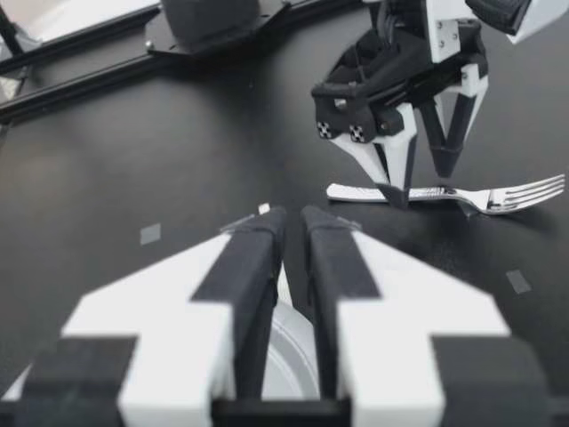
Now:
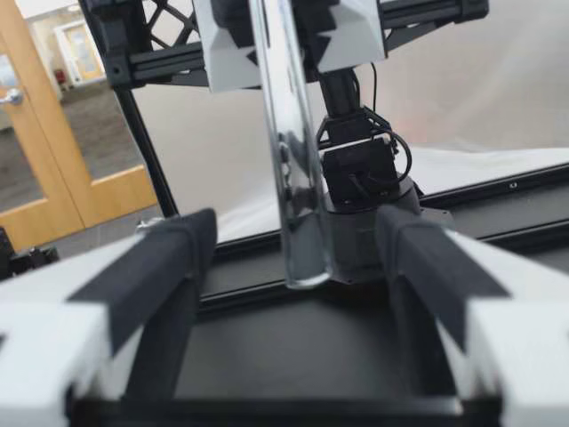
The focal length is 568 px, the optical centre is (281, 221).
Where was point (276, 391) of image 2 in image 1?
[136, 151]
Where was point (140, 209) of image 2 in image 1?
out of view
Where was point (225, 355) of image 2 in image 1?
[82, 133]
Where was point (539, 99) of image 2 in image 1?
out of view
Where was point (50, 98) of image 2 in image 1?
out of view
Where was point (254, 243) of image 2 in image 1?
[92, 34]
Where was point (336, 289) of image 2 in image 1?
[180, 62]
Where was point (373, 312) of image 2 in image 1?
[217, 76]
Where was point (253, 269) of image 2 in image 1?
[95, 58]
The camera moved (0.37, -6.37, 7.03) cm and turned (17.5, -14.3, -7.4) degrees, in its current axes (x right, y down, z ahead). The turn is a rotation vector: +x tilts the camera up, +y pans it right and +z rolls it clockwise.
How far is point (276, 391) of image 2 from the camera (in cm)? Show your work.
Same point in image 1: (136, 151)
Lens distortion: small
Corrected for the turn = (136, 151) rotated by (-17.5, 14.3, 7.4) degrees = (280, 317)
Shift in y = 317 - 391 = -74 px
Pixels from centre = 317 - 221 = 96 px
Depth = (focal length * move down - pixels from centre * move ahead) / shift = (568 * (-6.37) - 96 * 7.03) / (-74) = (-3618.16 - 674.88) / (-74) = -4293.04 / (-74) = 58.0 cm
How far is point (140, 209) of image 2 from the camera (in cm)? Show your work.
Same point in image 1: out of view, so can't triangulate
Estimated depth: about 427.7 cm
